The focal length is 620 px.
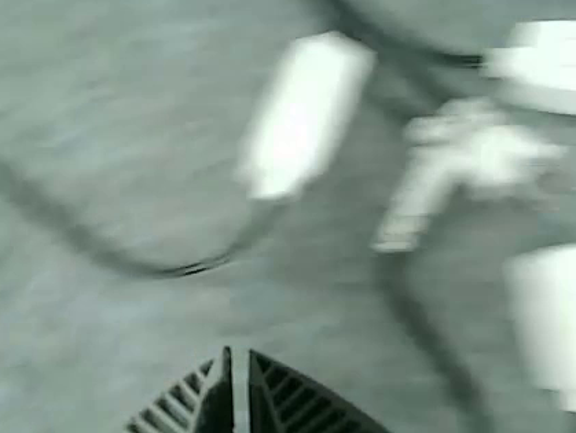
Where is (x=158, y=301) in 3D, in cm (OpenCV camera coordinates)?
(-4.6, 3.0, 22.0)

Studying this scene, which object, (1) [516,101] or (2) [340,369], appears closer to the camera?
(2) [340,369]

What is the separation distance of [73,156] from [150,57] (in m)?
0.05

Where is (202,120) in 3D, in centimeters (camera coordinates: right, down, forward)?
(-3.2, -3.6, 23.9)

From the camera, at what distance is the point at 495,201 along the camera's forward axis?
0.24 m

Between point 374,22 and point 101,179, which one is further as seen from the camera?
point 374,22

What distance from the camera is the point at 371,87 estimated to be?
0.25 m

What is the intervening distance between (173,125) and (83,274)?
64 mm

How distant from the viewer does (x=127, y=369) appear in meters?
0.21

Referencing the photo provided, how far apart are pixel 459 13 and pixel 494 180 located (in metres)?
0.08

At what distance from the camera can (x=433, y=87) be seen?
0.827 ft

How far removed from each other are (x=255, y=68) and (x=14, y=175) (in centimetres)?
9.8

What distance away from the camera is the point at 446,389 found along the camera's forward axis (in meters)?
0.22

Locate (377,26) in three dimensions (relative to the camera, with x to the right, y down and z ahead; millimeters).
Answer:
(36, -76, 256)

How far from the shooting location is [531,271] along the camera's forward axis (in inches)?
9.32

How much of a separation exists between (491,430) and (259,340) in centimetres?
9.0

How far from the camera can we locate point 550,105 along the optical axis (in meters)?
0.24

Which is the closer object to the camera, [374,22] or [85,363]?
[85,363]

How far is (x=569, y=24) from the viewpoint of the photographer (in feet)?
0.81

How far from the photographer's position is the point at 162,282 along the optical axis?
22.2 centimetres

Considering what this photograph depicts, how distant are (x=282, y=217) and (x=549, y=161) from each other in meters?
0.11
